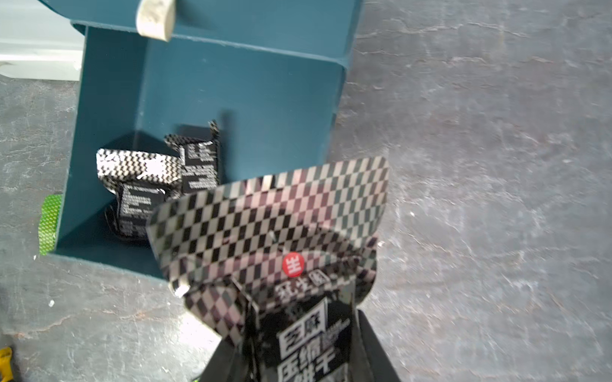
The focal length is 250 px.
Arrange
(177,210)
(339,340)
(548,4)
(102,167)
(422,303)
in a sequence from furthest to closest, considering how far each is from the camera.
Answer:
1. (548,4)
2. (422,303)
3. (102,167)
4. (339,340)
5. (177,210)

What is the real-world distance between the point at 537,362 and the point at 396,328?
0.15m

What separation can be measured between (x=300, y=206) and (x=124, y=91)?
0.22m

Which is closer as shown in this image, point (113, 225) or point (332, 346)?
point (332, 346)

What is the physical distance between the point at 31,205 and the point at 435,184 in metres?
0.50

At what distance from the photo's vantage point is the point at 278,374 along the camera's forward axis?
71 mm

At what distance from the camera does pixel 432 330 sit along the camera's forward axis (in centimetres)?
28.1

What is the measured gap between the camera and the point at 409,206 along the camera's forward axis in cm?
29.3

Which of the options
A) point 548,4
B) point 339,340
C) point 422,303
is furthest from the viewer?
point 548,4

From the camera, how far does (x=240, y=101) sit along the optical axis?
0.22 metres

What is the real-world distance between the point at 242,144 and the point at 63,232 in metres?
0.15

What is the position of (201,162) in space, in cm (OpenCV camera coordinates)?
(-9.0, -2.2, 21.0)

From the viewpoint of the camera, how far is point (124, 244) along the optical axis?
20.1 cm

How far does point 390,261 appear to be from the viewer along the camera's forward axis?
288 mm

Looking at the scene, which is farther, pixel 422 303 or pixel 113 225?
pixel 422 303

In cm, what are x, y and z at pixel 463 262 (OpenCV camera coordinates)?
(17.4, 7.4, 28.6)

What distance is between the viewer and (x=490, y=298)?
28.2 cm

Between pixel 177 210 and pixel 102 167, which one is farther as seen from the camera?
pixel 102 167

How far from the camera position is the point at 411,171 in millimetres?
296

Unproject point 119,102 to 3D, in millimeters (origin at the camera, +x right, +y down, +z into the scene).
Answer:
(-160, -71, 208)

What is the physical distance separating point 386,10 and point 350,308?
341 mm

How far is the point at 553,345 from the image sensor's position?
0.907 feet

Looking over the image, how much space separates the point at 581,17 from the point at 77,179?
21.13 inches
